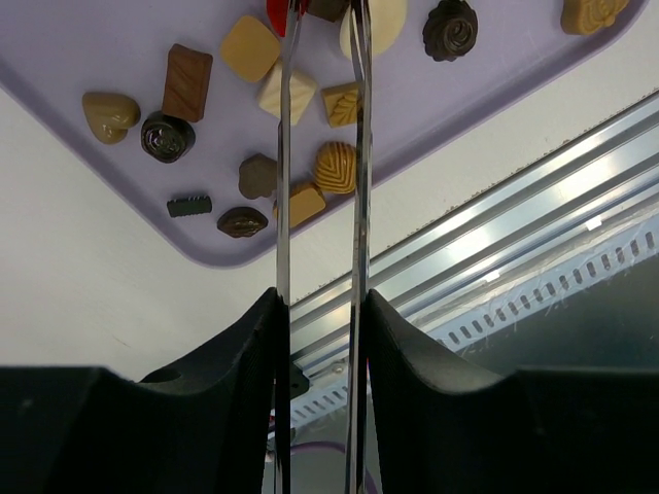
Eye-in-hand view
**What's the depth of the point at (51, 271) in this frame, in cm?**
I'd say 28 cm.

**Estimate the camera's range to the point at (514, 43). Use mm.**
220 mm from the camera.

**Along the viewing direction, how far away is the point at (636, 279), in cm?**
I'd estimate 33 cm.

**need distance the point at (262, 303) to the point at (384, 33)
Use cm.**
About 15 cm apart.

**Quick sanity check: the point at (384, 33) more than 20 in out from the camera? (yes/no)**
no

